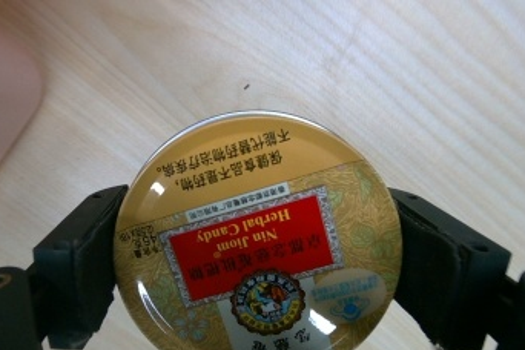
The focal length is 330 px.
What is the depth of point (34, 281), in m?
0.06
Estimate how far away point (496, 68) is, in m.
0.17
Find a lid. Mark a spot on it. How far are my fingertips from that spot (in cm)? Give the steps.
Where the fingertips would meet: pixel (245, 203), depth ≈ 11.2 cm
Lid: pixel (258, 252), depth ≈ 6.8 cm
Ahead = object depth − fingertip depth = 6.8 − 11.2 = -4.4 cm
Right of the fingertips ≈ -0.1 cm
Down from the fingertips ≈ 0.8 cm
Distance = √(ahead² + right² + down²) = √((-4.4)² + (-0.1)² + 0.8²) = 4.5 cm
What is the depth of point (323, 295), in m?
0.07
